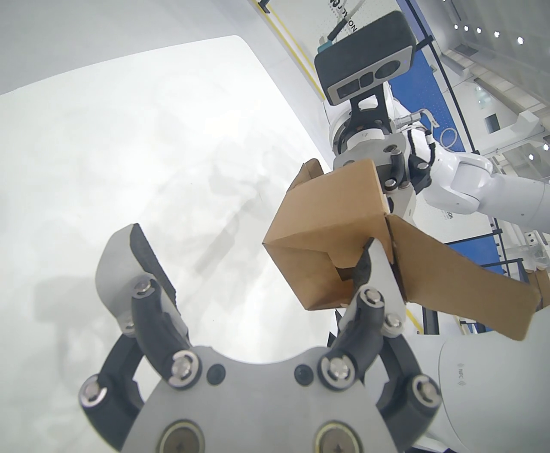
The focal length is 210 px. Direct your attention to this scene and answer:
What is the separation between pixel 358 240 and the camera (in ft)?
0.399

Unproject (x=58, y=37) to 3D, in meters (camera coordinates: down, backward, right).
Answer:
(-0.830, -0.746, -0.877)

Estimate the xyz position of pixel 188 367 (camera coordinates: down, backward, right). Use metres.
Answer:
(0.038, -0.055, -0.020)

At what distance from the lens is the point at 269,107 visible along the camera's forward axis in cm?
49.8

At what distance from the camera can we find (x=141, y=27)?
3.443 ft

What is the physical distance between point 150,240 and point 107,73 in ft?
0.757

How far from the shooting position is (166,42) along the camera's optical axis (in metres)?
1.140

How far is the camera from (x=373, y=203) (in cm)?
11.5

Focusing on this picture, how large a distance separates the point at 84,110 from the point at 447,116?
3.225 metres

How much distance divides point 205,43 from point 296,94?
2.036 meters

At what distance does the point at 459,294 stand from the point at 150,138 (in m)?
0.343

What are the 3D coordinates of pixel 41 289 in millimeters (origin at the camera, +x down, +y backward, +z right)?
(51, -163, -191)

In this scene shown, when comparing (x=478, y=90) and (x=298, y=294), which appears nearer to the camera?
(x=298, y=294)

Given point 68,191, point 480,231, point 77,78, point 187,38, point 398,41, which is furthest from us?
point 480,231

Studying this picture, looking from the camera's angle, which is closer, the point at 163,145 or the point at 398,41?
the point at 398,41

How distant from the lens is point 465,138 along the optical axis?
7.489ft

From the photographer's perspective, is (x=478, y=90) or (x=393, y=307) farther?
(x=478, y=90)

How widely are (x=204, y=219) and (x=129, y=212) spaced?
95mm

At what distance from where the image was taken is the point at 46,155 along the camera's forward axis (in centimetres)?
18.9

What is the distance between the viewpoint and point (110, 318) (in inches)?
7.57

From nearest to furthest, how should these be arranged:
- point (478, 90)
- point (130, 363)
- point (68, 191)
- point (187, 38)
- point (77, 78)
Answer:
point (130, 363), point (68, 191), point (77, 78), point (187, 38), point (478, 90)

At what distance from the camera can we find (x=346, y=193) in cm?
13.6

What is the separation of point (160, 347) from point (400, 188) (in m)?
0.192
